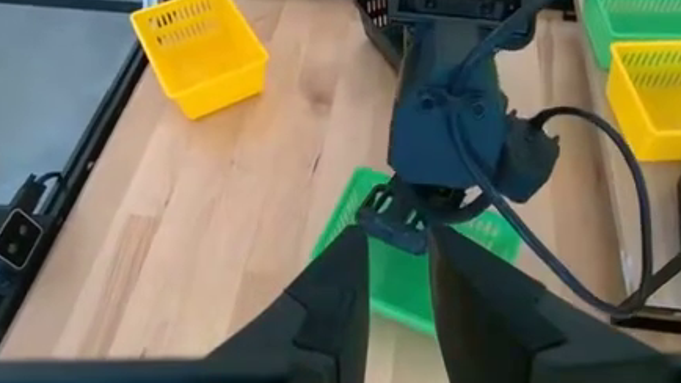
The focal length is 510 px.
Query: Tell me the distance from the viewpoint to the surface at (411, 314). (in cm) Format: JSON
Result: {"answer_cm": 42.6}
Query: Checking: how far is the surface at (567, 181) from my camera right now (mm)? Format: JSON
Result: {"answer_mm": 511}
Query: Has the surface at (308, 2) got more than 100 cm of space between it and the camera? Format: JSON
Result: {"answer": false}
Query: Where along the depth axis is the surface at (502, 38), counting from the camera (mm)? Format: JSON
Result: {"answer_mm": 255}
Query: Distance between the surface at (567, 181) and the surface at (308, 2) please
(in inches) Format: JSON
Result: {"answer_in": 16.2}
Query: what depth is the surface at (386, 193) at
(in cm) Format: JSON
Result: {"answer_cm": 35.7}
